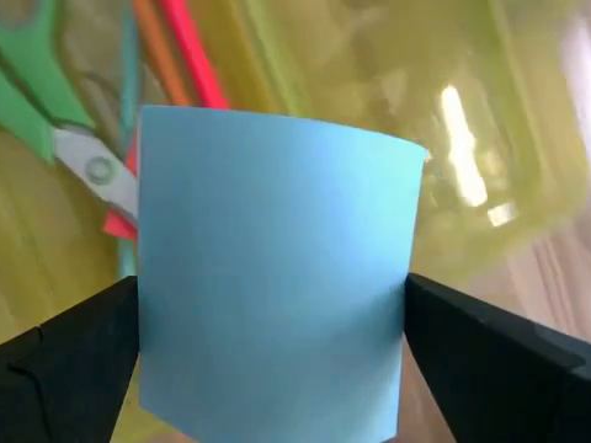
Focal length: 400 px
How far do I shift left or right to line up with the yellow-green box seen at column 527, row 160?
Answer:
139 mm to the right to line up with the yellow-green box seen at column 527, row 160.
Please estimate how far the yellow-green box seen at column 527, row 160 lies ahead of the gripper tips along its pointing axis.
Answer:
108 mm more.
